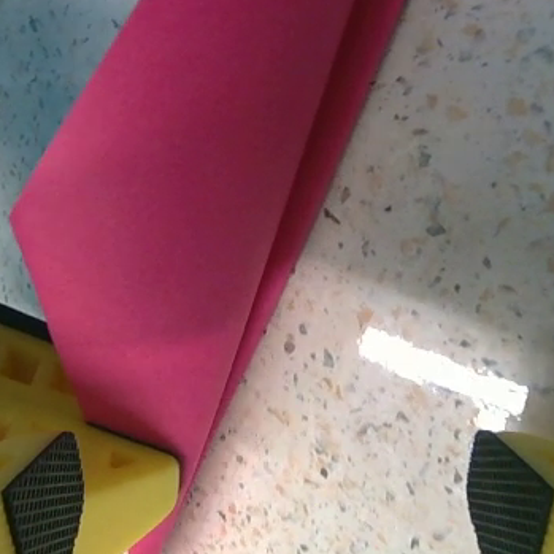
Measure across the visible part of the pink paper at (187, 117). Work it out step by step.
Physical span ≈ 4.4 cm
Endpoints: (91, 79), (332, 175)
Span in the image = √((332 - 91)² + (175 - 79)²) = 259 px
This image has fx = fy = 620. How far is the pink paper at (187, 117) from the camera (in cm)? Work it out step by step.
Depth = focal length × physical span / span in the image = 620 × 4.4 / 259 = 10.5 cm
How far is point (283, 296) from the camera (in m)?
0.128
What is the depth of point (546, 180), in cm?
8.9
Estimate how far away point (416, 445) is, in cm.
11.3
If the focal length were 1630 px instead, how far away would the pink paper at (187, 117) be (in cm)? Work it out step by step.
Depth = focal length × physical span / span in the image = 1630 × 4.4 / 259 = 27.7 cm
